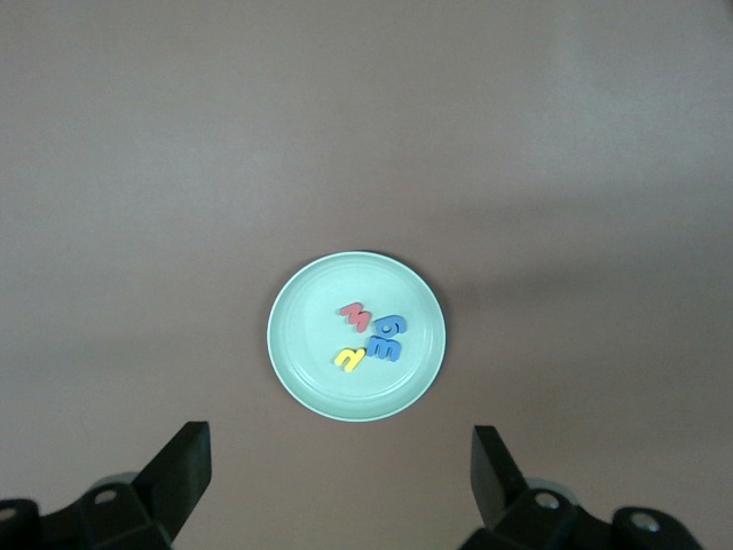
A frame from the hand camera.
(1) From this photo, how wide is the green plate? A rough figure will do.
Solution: It measures about 20 centimeters.
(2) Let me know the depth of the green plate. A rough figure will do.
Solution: I'd estimate 52 centimeters.
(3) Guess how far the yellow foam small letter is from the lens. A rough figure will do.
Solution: I'd estimate 52 centimeters.
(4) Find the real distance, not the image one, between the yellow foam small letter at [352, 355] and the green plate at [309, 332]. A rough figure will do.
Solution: Close to 6 centimeters.
